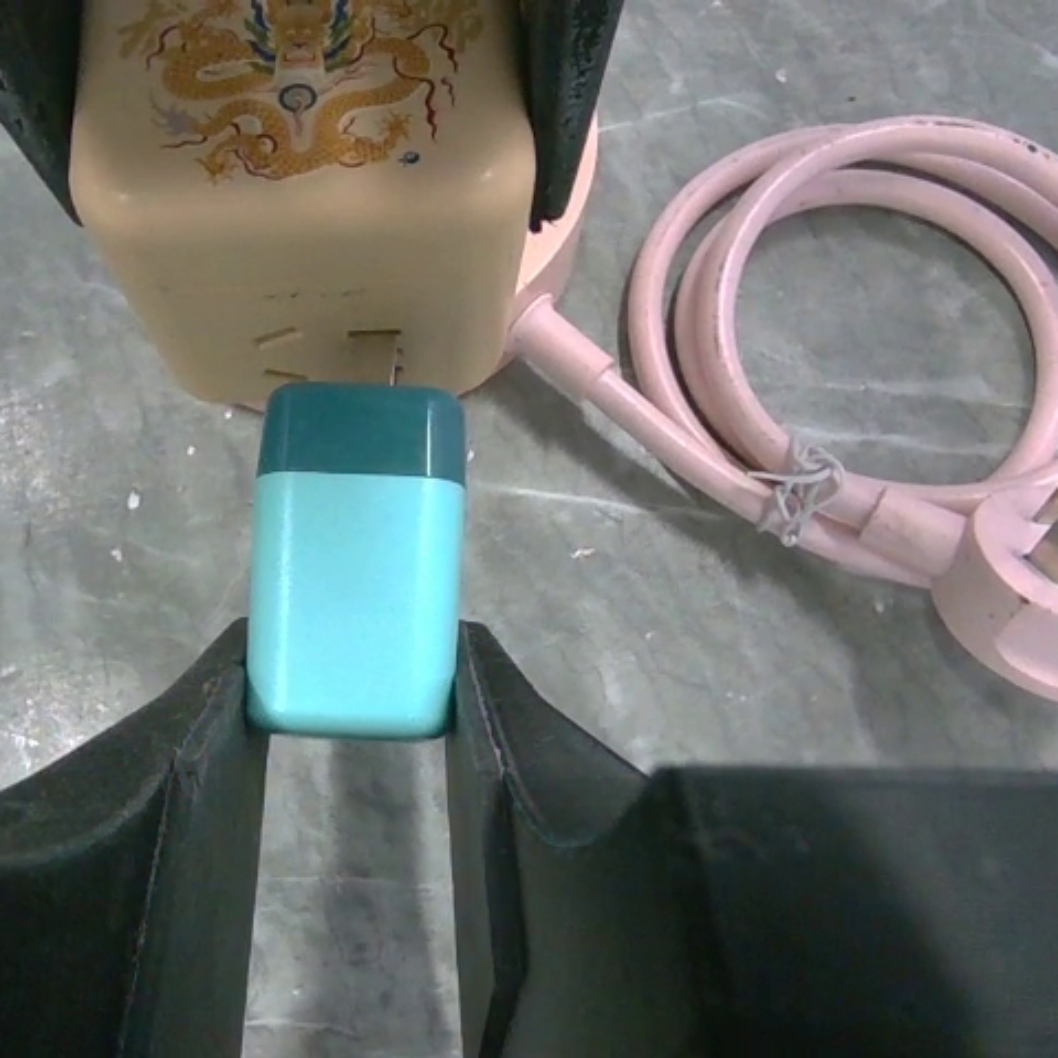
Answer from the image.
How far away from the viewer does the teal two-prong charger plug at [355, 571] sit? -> Estimated at 4.6 inches.
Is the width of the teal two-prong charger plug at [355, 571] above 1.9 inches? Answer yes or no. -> No.
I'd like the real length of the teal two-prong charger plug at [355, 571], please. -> My estimate is 1.7 inches.
